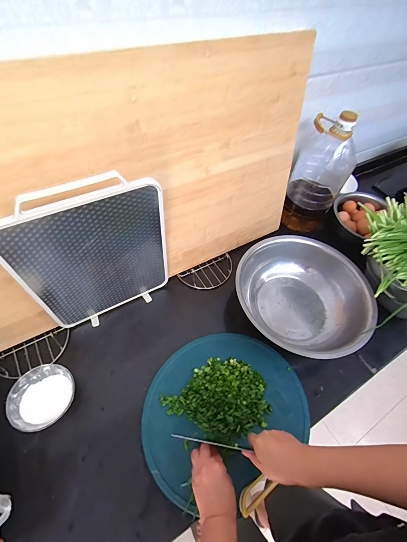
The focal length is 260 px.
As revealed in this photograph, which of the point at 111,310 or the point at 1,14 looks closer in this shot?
the point at 1,14

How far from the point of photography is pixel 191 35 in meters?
0.44

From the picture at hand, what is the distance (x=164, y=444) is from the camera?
0.52 m

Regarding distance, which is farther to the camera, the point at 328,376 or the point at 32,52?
the point at 328,376

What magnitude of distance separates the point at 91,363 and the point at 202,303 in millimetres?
309

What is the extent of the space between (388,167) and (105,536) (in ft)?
5.00

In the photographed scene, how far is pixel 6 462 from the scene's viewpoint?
1.666 feet

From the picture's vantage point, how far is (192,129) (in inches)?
20.65

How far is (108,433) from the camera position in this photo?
549 mm

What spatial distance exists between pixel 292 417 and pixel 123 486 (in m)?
0.36

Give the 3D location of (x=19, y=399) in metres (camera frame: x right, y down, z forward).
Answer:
(-0.373, 0.260, 0.529)

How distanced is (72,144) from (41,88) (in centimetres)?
8.1

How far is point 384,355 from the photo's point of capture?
0.66 meters

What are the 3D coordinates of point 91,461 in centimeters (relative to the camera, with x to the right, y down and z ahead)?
(-22.4, 38.1, 52.1)

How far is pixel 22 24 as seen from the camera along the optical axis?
33.9 centimetres

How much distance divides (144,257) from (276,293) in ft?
1.29

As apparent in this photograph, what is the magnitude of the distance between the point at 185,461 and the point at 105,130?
631 millimetres

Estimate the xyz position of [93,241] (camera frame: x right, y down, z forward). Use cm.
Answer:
(-20.5, -5.5, 48.8)

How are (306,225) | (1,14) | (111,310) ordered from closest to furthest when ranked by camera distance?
(1,14)
(111,310)
(306,225)

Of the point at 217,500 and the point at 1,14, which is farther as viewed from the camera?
the point at 217,500

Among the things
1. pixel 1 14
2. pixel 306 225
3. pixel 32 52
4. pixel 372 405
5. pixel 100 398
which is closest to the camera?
pixel 1 14

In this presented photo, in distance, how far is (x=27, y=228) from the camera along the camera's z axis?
397 millimetres

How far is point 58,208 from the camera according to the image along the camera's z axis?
15.87 inches
